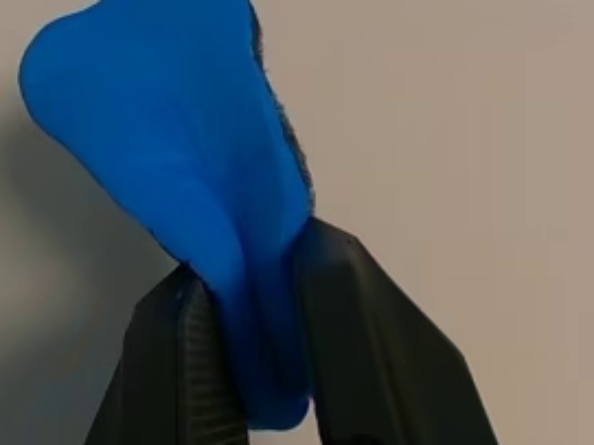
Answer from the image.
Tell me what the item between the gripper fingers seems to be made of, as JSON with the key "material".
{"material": "fabric or a similar soft, flexible material"}
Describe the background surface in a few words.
A plain beige surface, shadowed at left
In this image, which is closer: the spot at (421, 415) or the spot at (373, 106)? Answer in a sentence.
The spot at (421, 415) is nearer.
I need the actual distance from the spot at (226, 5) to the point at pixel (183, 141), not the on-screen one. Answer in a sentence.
It comes to 21 mm.
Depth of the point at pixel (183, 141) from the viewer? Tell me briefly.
Looks like 123 mm.
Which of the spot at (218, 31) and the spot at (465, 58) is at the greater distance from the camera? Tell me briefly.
The spot at (465, 58), by depth.
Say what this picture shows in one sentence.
Two dark gripper fingers pinch a soft-looking blue item with a dark edge in front of a plain beige surface.
